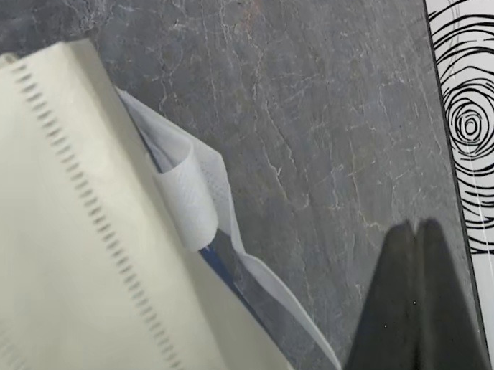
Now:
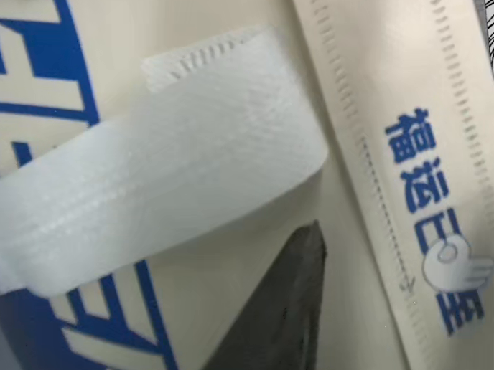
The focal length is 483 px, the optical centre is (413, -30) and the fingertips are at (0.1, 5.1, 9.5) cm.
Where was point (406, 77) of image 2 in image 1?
[110, 354]
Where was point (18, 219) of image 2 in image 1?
out of view
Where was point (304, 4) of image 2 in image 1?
out of view
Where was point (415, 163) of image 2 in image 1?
out of view
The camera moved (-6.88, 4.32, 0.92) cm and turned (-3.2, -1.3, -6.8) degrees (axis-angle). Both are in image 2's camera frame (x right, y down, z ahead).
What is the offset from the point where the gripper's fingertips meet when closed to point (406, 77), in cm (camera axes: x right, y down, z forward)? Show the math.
Match in image 1: (110, 354)
Lens distortion: small
With the camera's turn undone = (110, 354) rotated by (3.2, 1.3, 6.8) degrees = (97, 272)
Shift in x = 97 - 406 = -309 px
Pixels from centre = 97 - 413 = -316 px
Depth = (focal length × move right - pixels from centre × move ahead) / shift = (483 × (-6.88) - (-316) × 0.92) / (-309) = (-3323.04 - (-290.72)) / (-309) = -3032.32 / (-309) = 9.8 cm
Right of the camera ≈ -0.1 cm
Down from the camera ≈ 2.0 cm
Offset = (right, down, depth) - fingertips = (-0.1, 2.0, 9.8) - (0.1, 5.1, 9.5) = (-0.2, -3.1, 0.3) cm
Would the fingertips close on that exact spot? no
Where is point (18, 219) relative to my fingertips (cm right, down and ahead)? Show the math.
Match in image 1: out of view, so can't triangulate
Depth by eye ≈ 9.9 cm
Right of the camera ≈ -8.1 cm
Down from the camera ≈ 4.8 cm
Offset = (right, down, depth) - fingertips = (-8.1, 4.8, 9.9) - (0.1, 5.1, 9.5) = (-8.2, -0.3, 0.4) cm
Would the fingertips close on that exact spot? no
